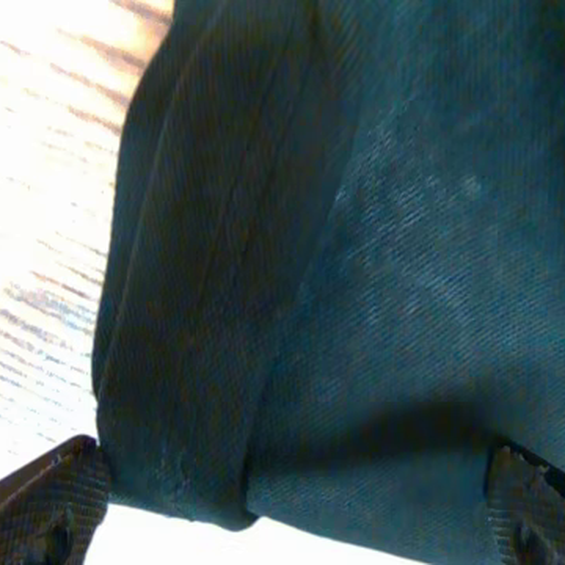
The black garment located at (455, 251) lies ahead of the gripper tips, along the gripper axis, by 0.017 m.
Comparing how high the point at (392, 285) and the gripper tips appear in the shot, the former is higher.
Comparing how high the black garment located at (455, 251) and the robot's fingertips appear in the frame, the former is higher.
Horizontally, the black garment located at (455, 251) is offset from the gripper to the right.
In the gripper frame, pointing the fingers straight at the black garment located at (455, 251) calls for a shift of 0.030 m right and 0.036 m up.
